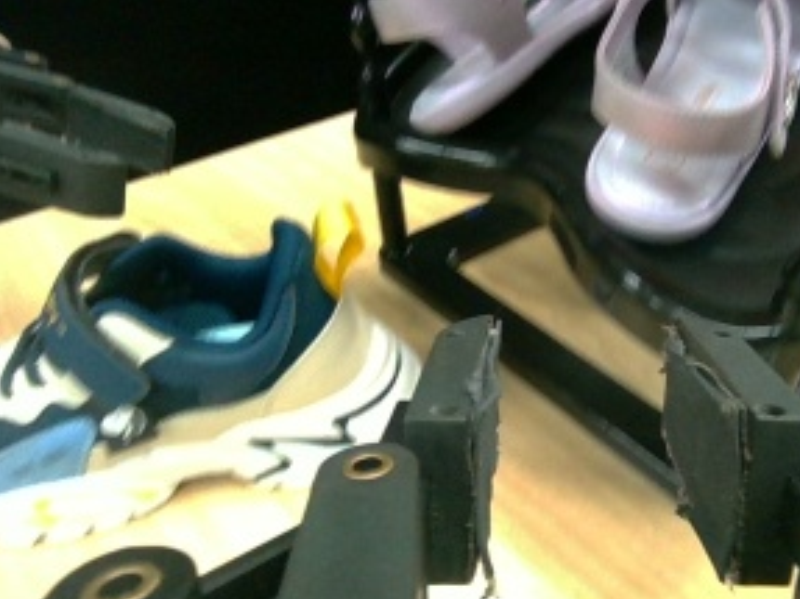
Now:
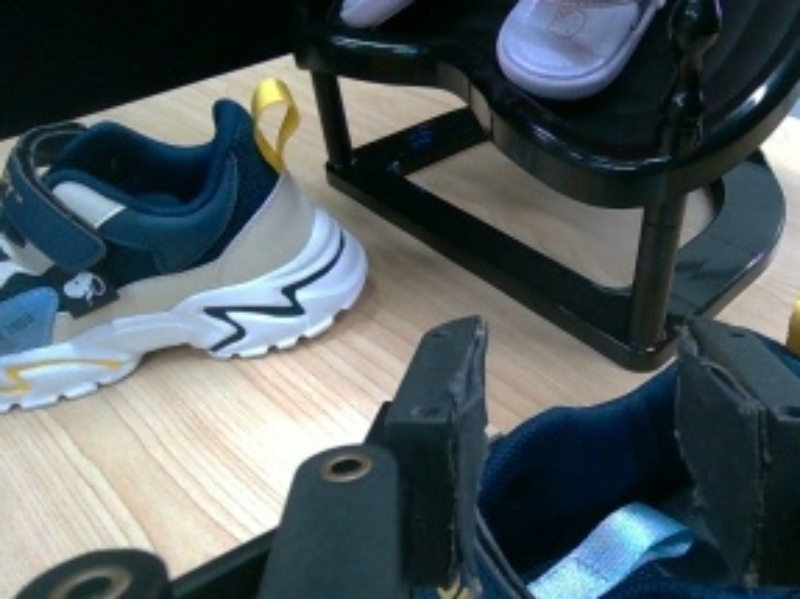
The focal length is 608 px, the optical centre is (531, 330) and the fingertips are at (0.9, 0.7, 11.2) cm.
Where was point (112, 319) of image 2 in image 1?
[151, 449]
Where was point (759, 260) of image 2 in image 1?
out of view
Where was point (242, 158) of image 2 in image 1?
[301, 288]
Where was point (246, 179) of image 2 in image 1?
[304, 310]
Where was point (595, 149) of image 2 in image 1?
[696, 307]
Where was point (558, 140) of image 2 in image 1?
[652, 292]
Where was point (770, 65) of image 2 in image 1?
out of view
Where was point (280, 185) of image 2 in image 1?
[337, 312]
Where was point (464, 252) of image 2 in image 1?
[525, 364]
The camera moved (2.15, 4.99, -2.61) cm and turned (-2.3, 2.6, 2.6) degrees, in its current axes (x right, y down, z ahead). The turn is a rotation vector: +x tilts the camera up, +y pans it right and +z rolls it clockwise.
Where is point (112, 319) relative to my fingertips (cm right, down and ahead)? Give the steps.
Match in image 1: (151, 449)
Lens distortion: small
With the camera's turn undone = (151, 449) rotated by (2.3, -2.6, -2.6) degrees = (120, 445)
Shift in y = 445 − 319 = 126 px
Pixels from centre = 445 − 330 = 115 px
Depth = (focal length × move down − pixels from centre × move ahead) / shift = (608 × 4.99 − 115 × (-2.61)) / 126 = (3033.92 − (-300.15)) / 126 = 3334.07 / 126 = 26.5 cm
Right of the camera = (x − centre x) × depth / focal length = (112 − 531) × 26.5 / 608 = -18.3 cm
Down from the camera = (y − centre y) × depth / focal length = (319 − 330) × 26.5 / 608 = -0.5 cm
From the fingertips = (right, down, depth) − fingertips = (-18.3, -0.5, 26.5) − (0.9, 0.7, 11.2) = (-19.2, -1.2, 15.3) cm
Between the fingers? no
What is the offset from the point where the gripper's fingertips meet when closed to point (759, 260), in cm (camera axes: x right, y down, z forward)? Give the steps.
Match in image 1: out of view, so can't triangulate
Depth by eye ≈ 32.9 cm
Right of the camera = (x − centre x) × depth / focal length = (759 − 531) × 32.9 / 608 = 12.3 cm
Down from the camera = (y − centre y) × depth / focal length = (260 − 330) × 32.9 / 608 = -3.8 cm
From the fingertips = (right, down, depth) − fingertips = (12.3, -3.8, 32.9) − (0.9, 0.7, 11.2) = (11.4, -4.5, 21.7) cm
Between the fingers? no
